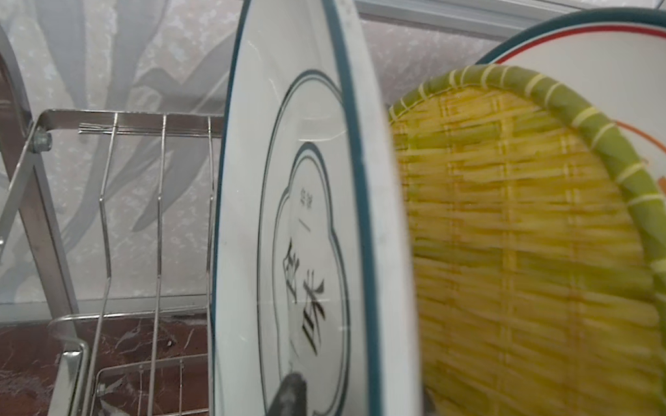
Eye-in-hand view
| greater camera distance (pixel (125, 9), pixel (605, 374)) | pixel (125, 9) |
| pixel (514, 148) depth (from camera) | 15.5 cm |
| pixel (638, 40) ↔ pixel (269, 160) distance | 14.7 cm |
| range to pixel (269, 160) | 18.9 cm |
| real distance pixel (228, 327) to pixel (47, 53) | 24.9 cm |
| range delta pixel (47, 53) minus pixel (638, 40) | 18.0 cm |
